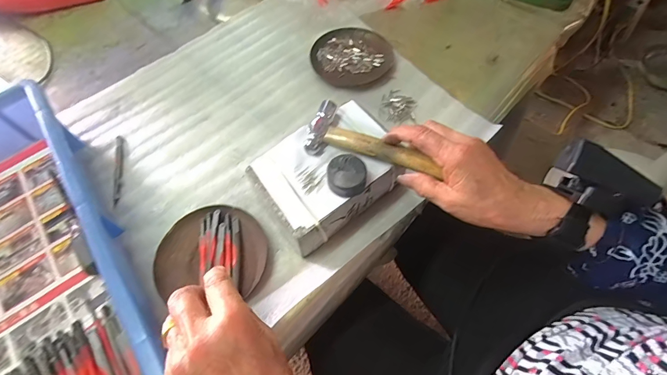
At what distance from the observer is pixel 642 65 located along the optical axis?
116.7 cm

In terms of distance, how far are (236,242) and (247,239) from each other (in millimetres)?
11

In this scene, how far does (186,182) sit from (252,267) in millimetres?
143

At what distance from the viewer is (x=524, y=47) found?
0.510m

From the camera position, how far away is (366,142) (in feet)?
1.135

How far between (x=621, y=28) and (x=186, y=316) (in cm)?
136.3

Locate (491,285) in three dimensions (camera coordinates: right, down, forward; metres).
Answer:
(0.184, 0.114, 0.403)

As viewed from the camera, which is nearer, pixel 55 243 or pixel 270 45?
pixel 55 243

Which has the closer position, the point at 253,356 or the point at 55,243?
the point at 253,356

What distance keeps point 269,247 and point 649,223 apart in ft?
1.114

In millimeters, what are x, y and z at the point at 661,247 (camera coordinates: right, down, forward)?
(256, 47, 271)

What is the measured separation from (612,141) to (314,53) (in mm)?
1047

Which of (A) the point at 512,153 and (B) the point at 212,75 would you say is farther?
(A) the point at 512,153

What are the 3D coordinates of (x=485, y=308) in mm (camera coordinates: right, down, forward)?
(176, 141, 404)

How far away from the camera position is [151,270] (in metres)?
0.354

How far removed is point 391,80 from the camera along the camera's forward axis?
1.591 feet

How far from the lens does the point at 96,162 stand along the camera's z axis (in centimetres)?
43.4

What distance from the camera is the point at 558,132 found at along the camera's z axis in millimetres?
1066

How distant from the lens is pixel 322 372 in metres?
0.409

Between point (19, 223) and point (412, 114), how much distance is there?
48.9 centimetres

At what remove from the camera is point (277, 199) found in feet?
1.106

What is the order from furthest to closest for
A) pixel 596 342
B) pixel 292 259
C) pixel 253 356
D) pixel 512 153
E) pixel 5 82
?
pixel 512 153 > pixel 5 82 > pixel 292 259 > pixel 596 342 > pixel 253 356

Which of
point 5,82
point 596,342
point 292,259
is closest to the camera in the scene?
point 596,342
